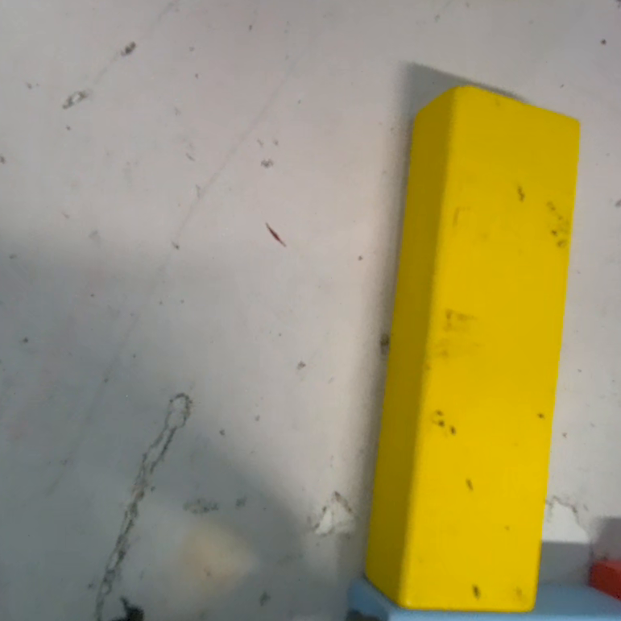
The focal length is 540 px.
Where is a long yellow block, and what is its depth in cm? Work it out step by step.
Pixel: (461, 478)
Endpoints: (390, 342), (558, 360)
Span in pixels = √((558 - 390)² + (360 - 342)²) = 169 px
True span ≈ 3.2 cm
Depth = focal length · true span / span in pixels = 540 · 3.2 / 169 = 10.2 cm
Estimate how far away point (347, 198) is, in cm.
10.7
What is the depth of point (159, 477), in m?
0.098
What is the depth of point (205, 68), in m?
0.100
